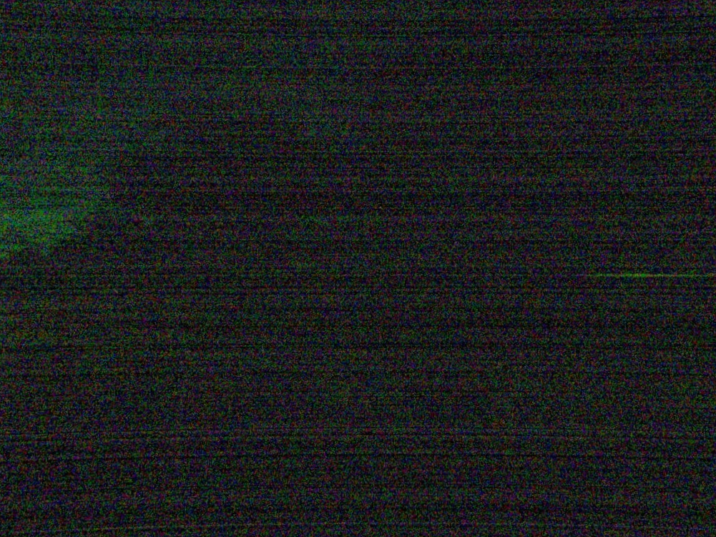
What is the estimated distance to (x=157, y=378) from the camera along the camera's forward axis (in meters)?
8.80

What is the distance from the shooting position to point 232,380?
848 cm

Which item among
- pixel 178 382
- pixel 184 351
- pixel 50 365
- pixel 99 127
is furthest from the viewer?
pixel 99 127

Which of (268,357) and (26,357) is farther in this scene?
(26,357)

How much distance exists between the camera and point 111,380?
8718mm

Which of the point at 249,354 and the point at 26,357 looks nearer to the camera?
the point at 249,354

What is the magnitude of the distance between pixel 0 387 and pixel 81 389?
98 cm

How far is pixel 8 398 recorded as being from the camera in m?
7.66

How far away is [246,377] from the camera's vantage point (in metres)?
8.36

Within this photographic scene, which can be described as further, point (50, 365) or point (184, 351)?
point (50, 365)

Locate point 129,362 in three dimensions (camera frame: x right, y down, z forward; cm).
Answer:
(-327, 129, 1032)

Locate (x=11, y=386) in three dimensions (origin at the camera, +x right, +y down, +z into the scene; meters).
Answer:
(-3.98, 1.30, 8.38)

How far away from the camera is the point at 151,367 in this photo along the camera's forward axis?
959 centimetres

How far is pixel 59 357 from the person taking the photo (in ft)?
34.4

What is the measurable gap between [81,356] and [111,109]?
43.1ft

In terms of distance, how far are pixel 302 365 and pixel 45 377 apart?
12.6ft

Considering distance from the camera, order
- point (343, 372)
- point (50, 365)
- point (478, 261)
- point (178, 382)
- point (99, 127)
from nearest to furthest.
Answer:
point (343, 372), point (178, 382), point (50, 365), point (99, 127), point (478, 261)

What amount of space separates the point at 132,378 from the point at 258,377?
59.7 inches

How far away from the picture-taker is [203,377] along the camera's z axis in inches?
325

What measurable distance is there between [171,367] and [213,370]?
6.32 feet

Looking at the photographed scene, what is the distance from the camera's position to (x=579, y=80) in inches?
378

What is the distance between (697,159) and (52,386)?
105ft

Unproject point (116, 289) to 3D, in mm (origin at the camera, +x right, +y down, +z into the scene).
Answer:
(-6331, 528, 18920)
